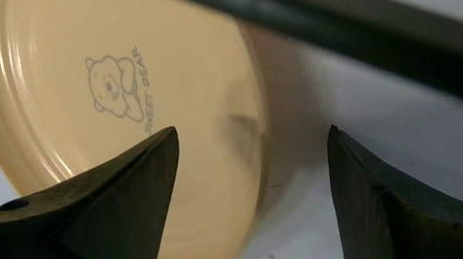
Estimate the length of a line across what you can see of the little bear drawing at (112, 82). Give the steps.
Physical size ≈ 3.1 cm
Edge pixels: (108, 56), (119, 117)
Size in the image = √((119 − 108)² + (117 − 56)²) = 62 px
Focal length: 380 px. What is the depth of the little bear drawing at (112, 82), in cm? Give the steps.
Distance = focal length × physical size / size in the image = 380 × 3.1 / 62 = 19.0 cm
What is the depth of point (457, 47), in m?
0.117
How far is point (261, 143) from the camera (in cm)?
14.4
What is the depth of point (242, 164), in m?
0.161
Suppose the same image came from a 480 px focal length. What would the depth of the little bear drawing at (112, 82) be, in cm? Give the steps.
Distance = focal length × physical size / size in the image = 480 × 3.1 / 62 = 24.0 cm
